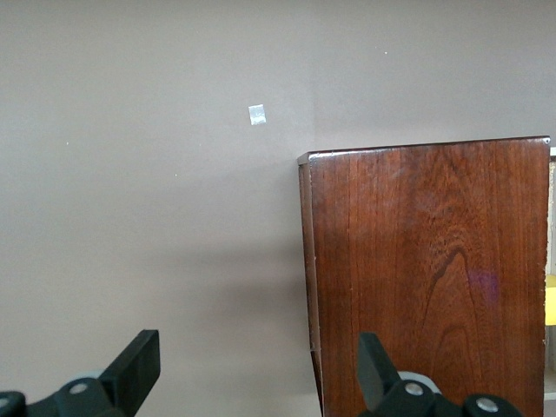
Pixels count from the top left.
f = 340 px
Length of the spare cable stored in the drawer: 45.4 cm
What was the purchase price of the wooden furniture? The photo cannot show that.
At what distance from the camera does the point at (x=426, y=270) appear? Around 14.4 inches.
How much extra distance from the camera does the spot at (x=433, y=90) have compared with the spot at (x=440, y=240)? Roughly 7.0 inches farther from the camera.
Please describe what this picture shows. The picture shows a brown wood-grain panel, apparently the side of a piece of furniture, in front of a plain greyish wall, with two black gripper fingers at the bottom edge.
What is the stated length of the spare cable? The stated length of the spare cable is 45.4 cm.
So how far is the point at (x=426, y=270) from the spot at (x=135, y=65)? Looks like 20.2 inches.
